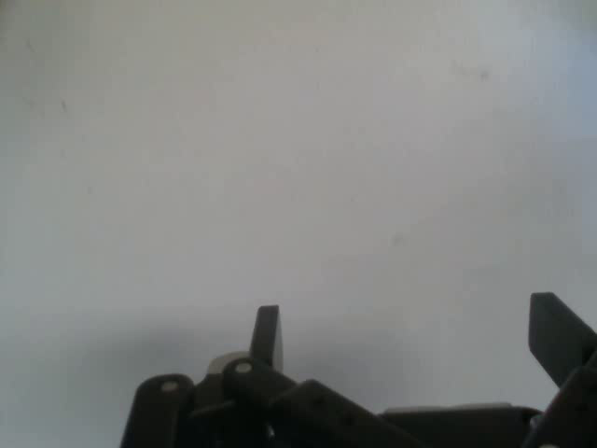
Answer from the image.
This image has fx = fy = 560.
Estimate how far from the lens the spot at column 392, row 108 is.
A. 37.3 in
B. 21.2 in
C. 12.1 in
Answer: C.
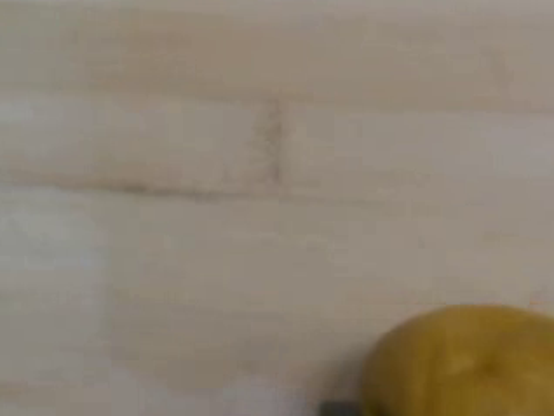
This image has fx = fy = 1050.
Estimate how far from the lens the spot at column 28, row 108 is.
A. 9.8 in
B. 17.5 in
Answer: A.
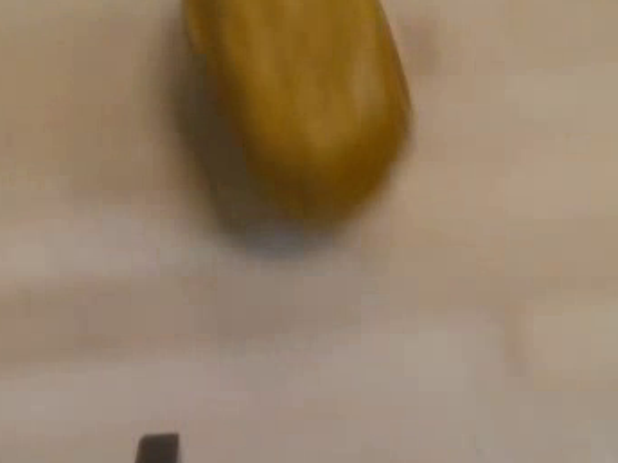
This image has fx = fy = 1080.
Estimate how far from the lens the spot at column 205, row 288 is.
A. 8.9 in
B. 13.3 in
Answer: B.
